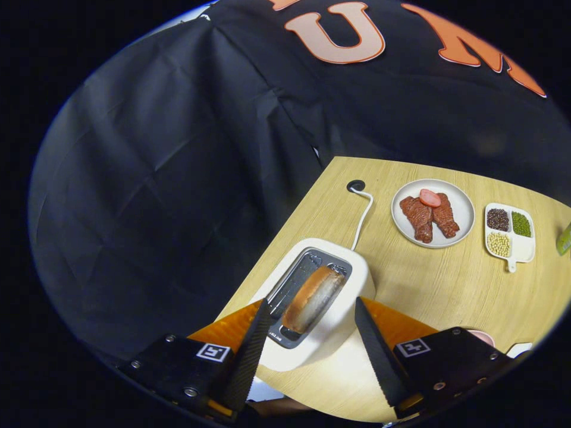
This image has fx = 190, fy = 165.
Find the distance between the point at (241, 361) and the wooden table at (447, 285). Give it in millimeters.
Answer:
383 millimeters.
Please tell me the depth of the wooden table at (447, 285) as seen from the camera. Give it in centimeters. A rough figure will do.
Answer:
25 centimeters.
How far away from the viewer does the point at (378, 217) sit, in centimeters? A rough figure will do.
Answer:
44 centimeters.
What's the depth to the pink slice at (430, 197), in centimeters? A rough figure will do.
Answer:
36 centimeters.
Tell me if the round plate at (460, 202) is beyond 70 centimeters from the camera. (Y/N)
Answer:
N.
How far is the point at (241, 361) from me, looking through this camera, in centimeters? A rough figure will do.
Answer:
6 centimeters.
